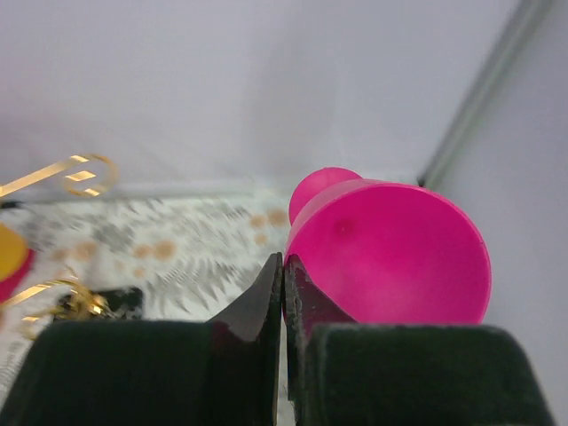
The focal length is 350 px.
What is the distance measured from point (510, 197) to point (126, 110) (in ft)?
1.900

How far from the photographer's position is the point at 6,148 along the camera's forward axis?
23.06 inches

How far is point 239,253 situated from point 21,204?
451 millimetres

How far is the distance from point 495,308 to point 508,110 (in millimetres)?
290

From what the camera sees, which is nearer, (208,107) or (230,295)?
(208,107)

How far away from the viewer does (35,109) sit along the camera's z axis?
51.8cm

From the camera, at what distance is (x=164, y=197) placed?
68.7 cm

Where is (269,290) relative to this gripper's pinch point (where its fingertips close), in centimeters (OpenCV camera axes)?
(-0.4, 0.3, -4.8)

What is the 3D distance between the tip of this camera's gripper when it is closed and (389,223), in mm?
60

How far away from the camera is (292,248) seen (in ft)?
0.488

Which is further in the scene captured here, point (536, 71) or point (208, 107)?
point (208, 107)

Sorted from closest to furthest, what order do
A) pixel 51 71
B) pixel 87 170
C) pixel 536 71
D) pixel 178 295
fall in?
pixel 536 71 < pixel 51 71 < pixel 178 295 < pixel 87 170

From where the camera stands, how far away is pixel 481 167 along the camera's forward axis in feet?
1.794

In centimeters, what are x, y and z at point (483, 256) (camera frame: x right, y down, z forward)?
(7.8, 1.6, 13.7)

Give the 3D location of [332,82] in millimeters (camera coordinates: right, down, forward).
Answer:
(67, -199, 509)

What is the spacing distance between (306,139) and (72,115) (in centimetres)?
37.7

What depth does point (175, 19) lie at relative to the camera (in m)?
0.417

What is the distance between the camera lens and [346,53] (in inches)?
18.52

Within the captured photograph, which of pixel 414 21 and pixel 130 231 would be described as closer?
pixel 414 21

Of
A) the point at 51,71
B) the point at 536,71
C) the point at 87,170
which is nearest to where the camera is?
the point at 536,71

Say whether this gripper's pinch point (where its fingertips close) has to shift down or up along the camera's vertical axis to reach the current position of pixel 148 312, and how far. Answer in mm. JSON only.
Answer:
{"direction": "down", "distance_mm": 139}

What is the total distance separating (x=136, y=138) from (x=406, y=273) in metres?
0.541

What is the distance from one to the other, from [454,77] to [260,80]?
11.41 inches

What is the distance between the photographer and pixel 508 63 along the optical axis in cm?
46.5

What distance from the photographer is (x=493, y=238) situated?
0.524 m

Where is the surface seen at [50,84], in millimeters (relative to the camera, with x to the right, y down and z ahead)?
(-333, -186, 483)

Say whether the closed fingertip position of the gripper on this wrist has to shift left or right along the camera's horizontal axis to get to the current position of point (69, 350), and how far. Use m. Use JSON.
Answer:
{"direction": "left", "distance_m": 0.020}
